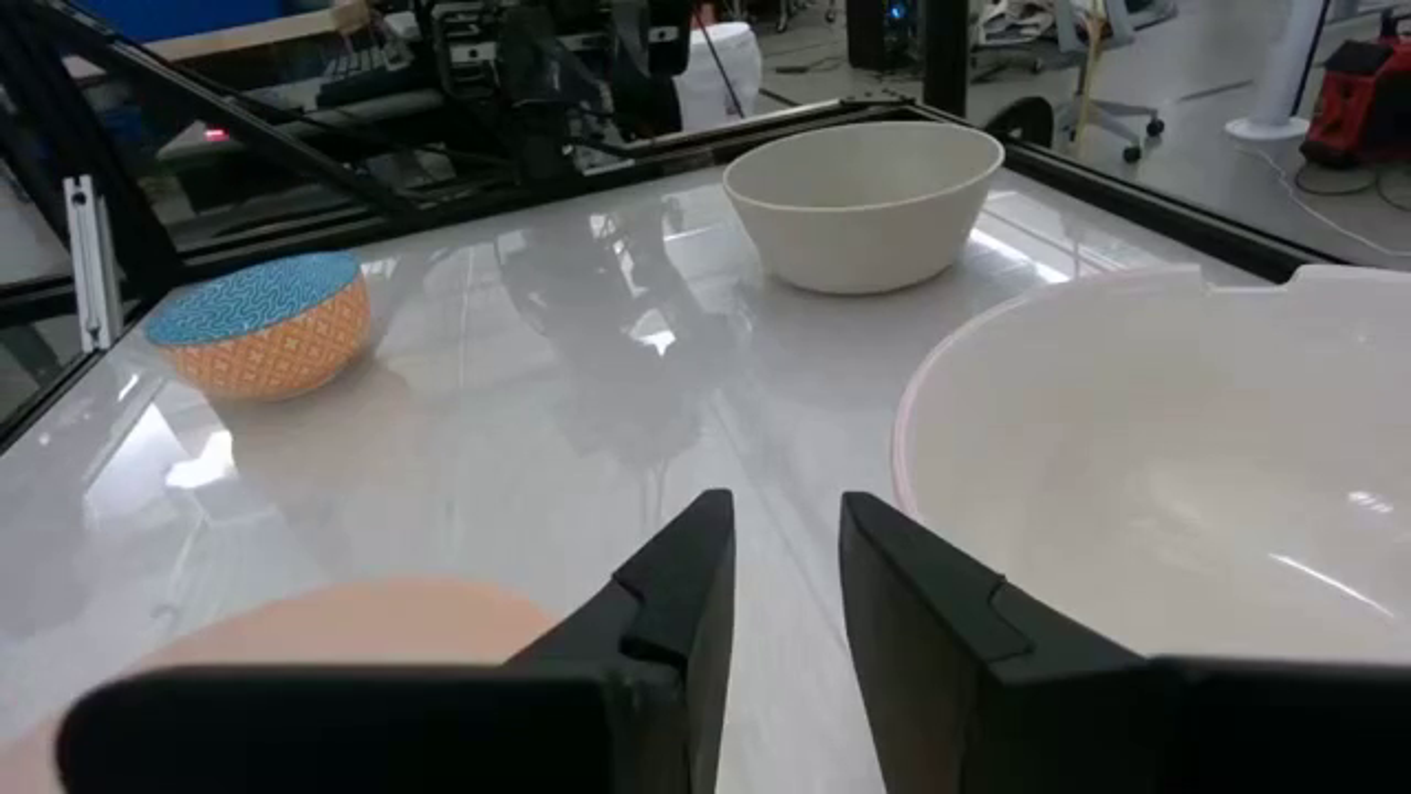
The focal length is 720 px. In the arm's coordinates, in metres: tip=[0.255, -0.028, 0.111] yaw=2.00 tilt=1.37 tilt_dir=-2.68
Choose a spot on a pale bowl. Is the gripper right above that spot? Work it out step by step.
Pale bowl: pixel (1167, 462)
Spot straight below the gripper: below the image
Error right in the image ≈ 0.132 m
Error up in the image ≈ 0.108 m
Image right, in the arm's axes = (cos(yaw), sin(yaw)) = (cos(2.00), sin(2.00)) = (-0.416, 0.909)
Image up, in the arm's axes = (-sin(yaw), cos(yaw)) = (-0.909, -0.416)
Move = error right · image right + error up · image up = 0.132 · (-0.416, 0.909) + 0.108 · (-0.909, -0.416) = (-0.153, 0.075) m
Goal = tip + move = (0.255, -0.028) + (-0.153, 0.075) = (0.102, 0.047) m
Distance to move = √((-0.153)² + 0.075²) = 0.170 m
Lined up (within 0.02 m)? 0.170 ≥ 0.02, so no
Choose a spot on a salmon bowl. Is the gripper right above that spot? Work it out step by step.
Salmon bowl: pixel (331, 629)
Spot straight below the gripper: below the image
Error right in the image ≈ -0.164 m
Error up in the image ≈ 0.088 m
Image right, in the arm's axes = (cos(yaw), sin(yaw)) = (cos(2.00), sin(2.00)) = (-0.416, 0.909)
Image up, in the arm's axes = (-sin(yaw), cos(yaw)) = (-0.909, -0.416)
Move = error right · image right + error up · image up = -0.164 · (-0.416, 0.909) + 0.088 · (-0.909, -0.416) = (-0.012, -0.186) m
Goal = tip + move = (0.255, -0.028) + (-0.012, -0.186) = (0.243, -0.214) m
Distance to move = √((-0.012)² + (-0.186)²) = 0.186 m
Lined up (within 0.02 m)? 0.186 ≥ 0.02, so no
